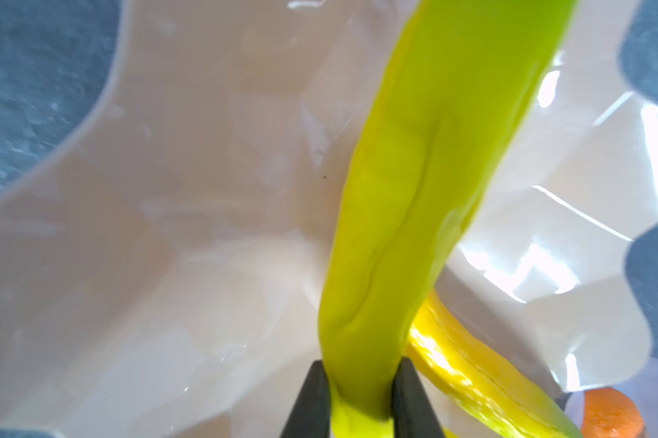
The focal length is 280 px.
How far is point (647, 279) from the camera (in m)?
0.27
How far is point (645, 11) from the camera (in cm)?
17.1
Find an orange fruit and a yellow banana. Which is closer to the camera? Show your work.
Orange fruit: at (613, 425), depth ≈ 26.1 cm
Yellow banana: at (468, 371), depth ≈ 13.1 cm
Depths: 13.1 < 26.1
Closer to the camera: yellow banana
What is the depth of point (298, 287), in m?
0.15
